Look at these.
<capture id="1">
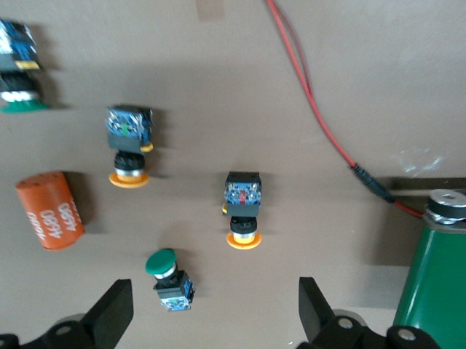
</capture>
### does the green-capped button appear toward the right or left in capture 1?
left

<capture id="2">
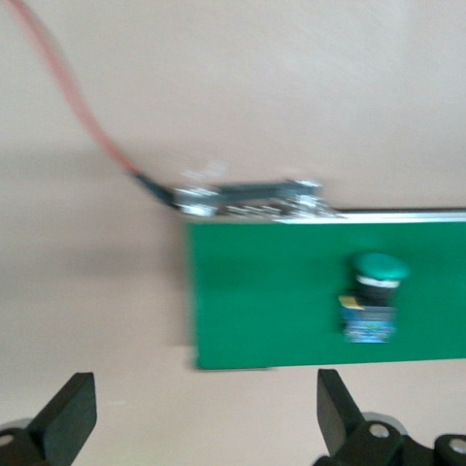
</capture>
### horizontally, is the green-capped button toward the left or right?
right

